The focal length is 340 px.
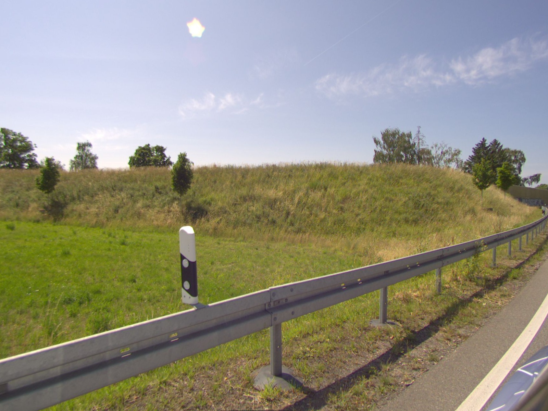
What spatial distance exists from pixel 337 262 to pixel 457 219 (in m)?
17.7

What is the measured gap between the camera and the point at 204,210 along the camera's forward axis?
102ft

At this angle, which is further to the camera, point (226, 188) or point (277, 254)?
point (226, 188)

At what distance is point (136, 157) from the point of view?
55689 millimetres

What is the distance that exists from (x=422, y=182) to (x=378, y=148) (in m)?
47.2

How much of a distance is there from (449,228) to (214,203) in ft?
67.7

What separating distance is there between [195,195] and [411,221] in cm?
2020

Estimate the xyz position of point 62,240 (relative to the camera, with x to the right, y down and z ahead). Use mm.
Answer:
(-14945, 2417, 23297)

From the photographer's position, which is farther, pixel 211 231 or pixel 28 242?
pixel 211 231

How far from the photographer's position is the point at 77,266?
48.8 feet

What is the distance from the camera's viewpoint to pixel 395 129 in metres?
80.1

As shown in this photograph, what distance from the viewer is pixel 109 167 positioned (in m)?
41.5

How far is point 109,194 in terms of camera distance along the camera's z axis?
36.5 meters

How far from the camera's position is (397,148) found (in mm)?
77939

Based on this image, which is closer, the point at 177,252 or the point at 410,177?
the point at 177,252

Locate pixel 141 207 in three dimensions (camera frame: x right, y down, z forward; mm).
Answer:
(-13165, 181, 33264)

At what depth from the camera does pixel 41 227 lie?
100 feet

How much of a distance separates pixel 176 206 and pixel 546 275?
29039 mm

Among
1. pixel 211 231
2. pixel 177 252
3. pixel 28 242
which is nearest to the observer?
pixel 177 252

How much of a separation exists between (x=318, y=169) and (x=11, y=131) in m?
58.1

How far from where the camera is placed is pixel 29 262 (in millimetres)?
15562

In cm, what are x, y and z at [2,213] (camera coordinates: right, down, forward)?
(-2861, 78, 3432)

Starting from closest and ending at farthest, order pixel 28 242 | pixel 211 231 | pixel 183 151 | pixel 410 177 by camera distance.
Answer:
1. pixel 28 242
2. pixel 211 231
3. pixel 183 151
4. pixel 410 177
